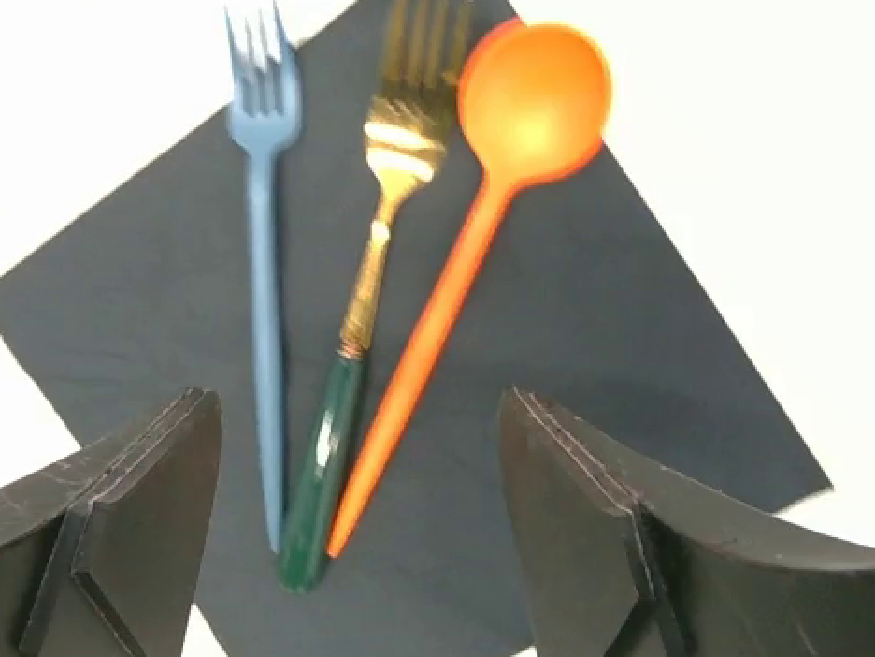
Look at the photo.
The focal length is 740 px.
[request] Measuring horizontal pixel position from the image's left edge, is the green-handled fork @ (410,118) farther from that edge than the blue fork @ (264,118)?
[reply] yes
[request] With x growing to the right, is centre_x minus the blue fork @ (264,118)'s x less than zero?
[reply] no
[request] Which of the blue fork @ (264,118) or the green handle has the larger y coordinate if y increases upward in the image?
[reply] the blue fork
